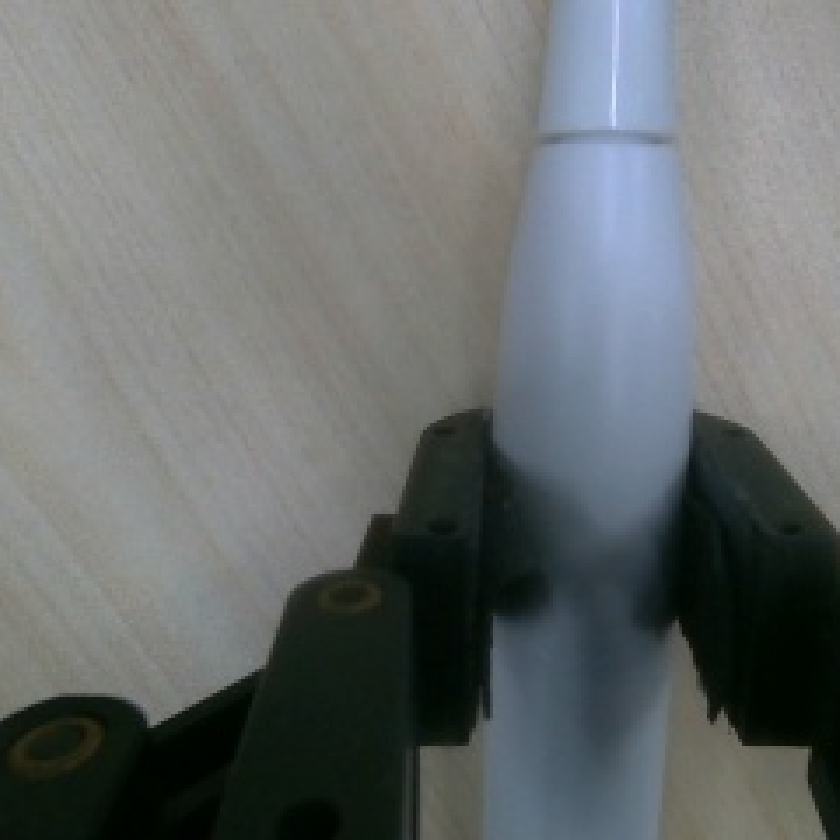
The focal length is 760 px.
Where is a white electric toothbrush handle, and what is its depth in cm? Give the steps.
Location: (593, 351)
Opposite edges: (494, 416), (690, 425)
Size in the image = sqrt((690 - 494)**2 + (425 - 416)**2) = 196 px
True size ~ 2.2 cm
Depth = focal length * true size / size in the image = 760 * 2.2 / 196 = 8.5 cm
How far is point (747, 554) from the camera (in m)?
0.076
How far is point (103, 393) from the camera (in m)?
0.110
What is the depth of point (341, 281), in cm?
10.6
